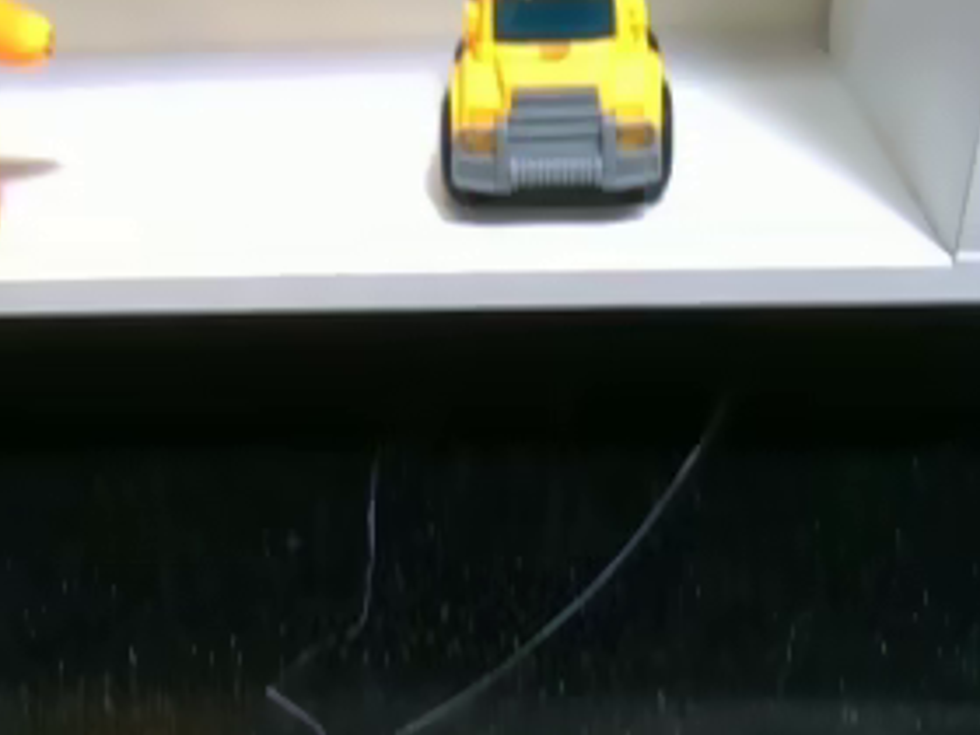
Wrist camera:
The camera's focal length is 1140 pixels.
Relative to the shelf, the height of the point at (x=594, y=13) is 5.4 centimetres.
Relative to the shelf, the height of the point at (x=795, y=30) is 0.0 centimetres.
